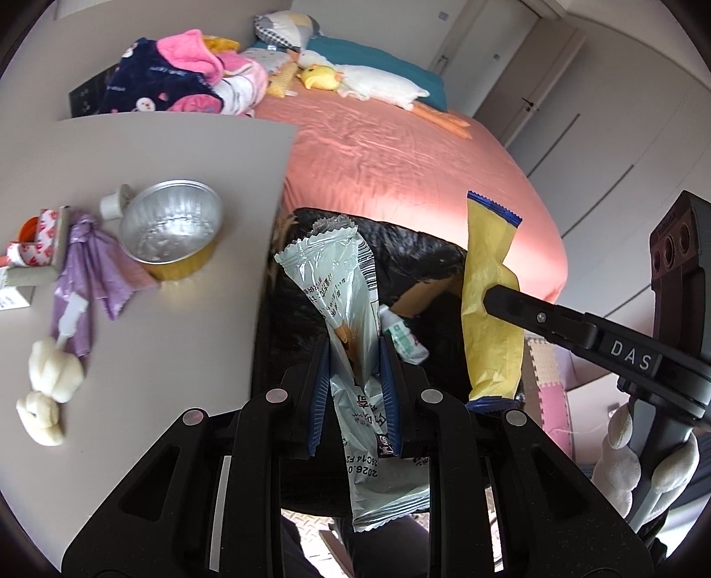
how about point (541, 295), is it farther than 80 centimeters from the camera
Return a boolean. True
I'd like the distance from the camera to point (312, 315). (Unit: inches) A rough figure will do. ~19 inches
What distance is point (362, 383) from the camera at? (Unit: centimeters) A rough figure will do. ~11 centimeters
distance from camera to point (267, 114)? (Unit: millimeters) ~832 millimeters
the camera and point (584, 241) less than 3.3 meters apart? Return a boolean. True
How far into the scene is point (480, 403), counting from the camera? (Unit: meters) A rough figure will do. ~0.13 meters
